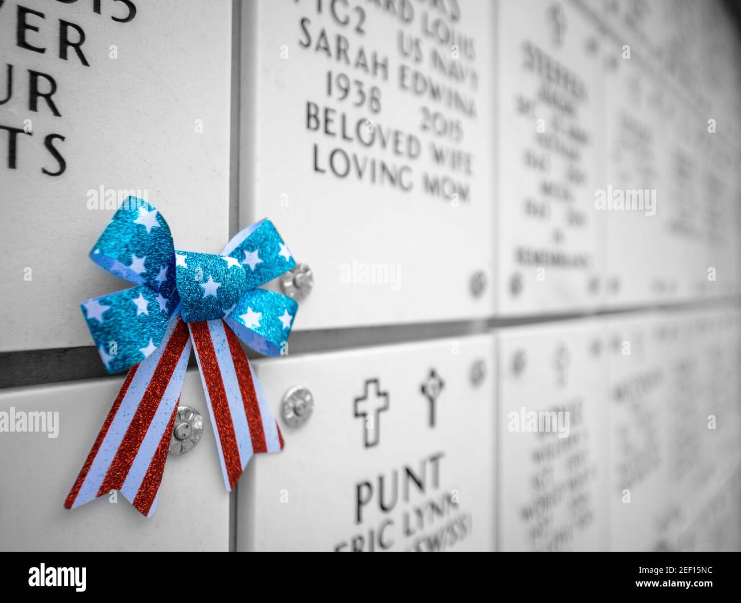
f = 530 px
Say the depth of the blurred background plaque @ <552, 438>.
Estimated at 70.4 cm.
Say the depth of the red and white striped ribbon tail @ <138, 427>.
Estimated at 32.0 cm.
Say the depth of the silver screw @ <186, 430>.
Estimated at 34.5 cm.
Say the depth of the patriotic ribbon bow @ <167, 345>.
Estimated at 33.3 cm.
